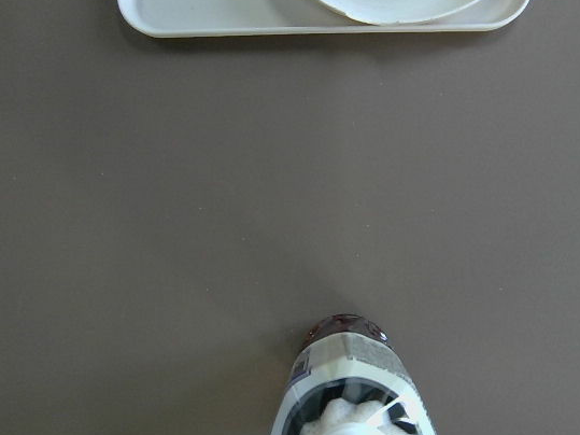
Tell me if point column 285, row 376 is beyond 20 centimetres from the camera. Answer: Yes.
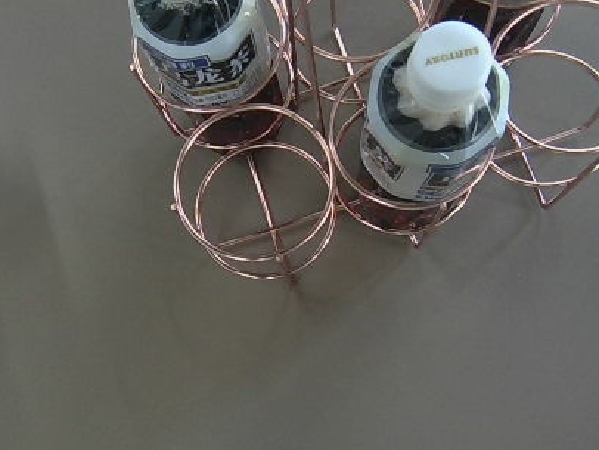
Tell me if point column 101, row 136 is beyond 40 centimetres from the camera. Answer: Yes.
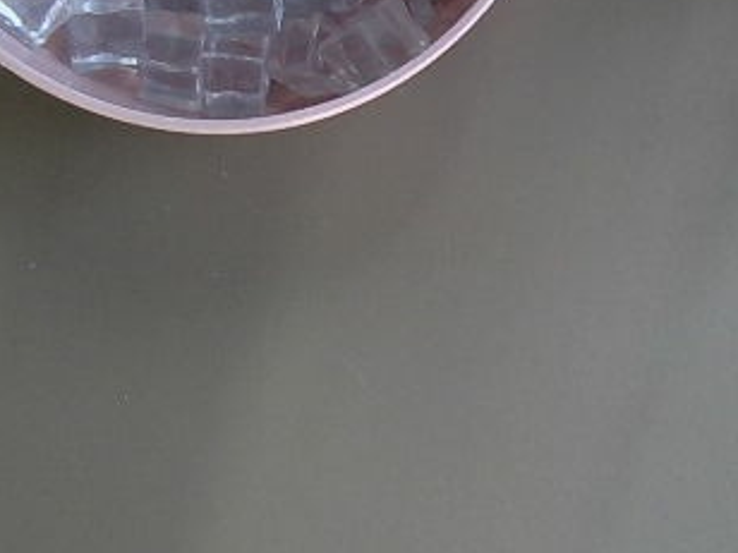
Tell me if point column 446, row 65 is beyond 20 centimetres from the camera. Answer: Yes.
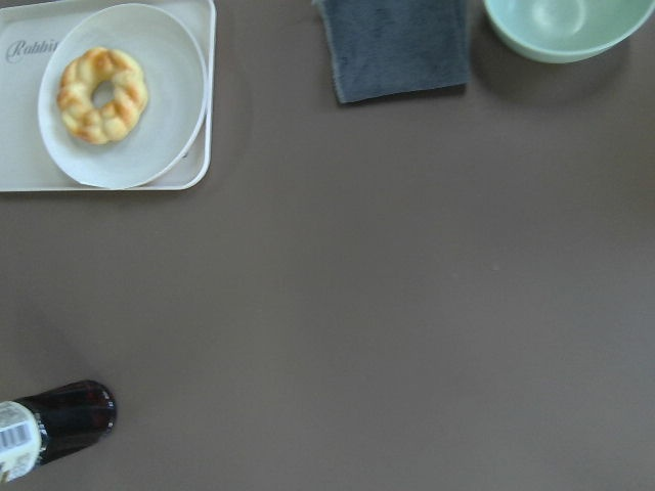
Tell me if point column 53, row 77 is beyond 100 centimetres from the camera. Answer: No.
